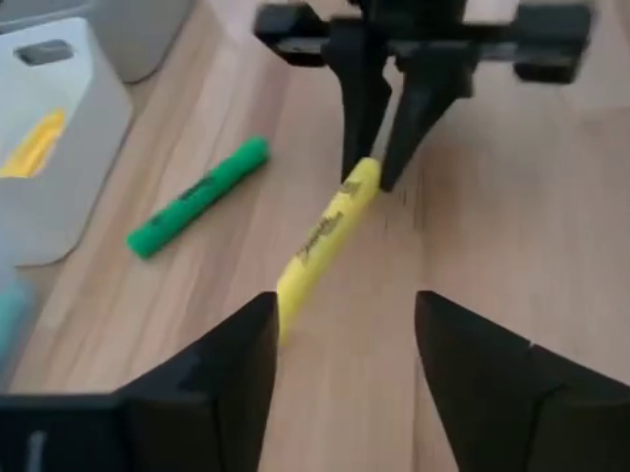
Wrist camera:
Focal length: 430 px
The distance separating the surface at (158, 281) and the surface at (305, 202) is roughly 111 mm.
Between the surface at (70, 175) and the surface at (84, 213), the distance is 32 mm.
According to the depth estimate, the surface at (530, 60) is 204 mm from the camera.
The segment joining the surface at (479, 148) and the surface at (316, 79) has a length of 151 mm.
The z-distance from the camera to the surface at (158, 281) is 282 mm.
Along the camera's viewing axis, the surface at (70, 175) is 316 mm out.
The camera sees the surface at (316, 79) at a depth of 355 mm.
